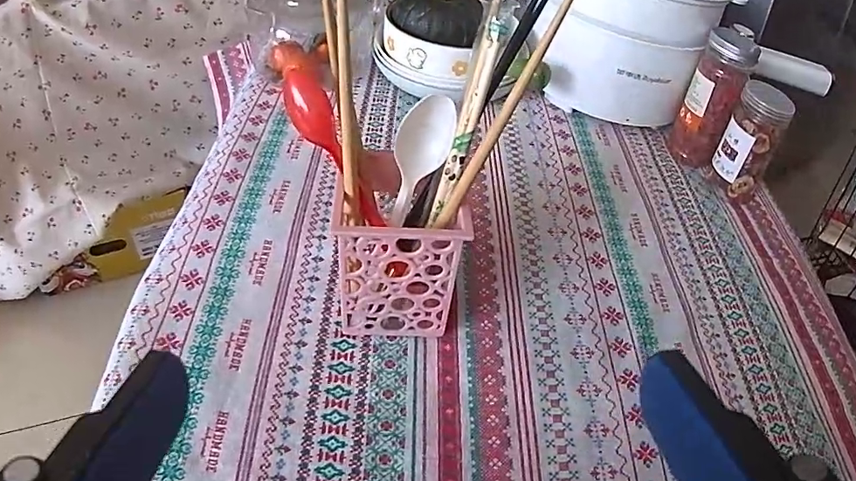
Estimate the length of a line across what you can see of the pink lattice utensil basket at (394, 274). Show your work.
True size ≈ 7.0 cm
Opposite edges: (337, 258), (456, 279)
Size in the image = √((456 − 337)² + (279 − 258)²) = 121 px
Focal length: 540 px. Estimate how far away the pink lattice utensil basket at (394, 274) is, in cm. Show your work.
Distance = focal length × true size / size in the image = 540 × 7.0 / 121 = 31.2 cm
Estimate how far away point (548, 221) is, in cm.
44.2
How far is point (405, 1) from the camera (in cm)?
52.6
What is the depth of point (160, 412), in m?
0.090
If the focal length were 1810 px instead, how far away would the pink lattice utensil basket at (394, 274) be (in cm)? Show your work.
Distance = focal length × true size / size in the image = 1810 × 7.0 / 121 = 104.7 cm
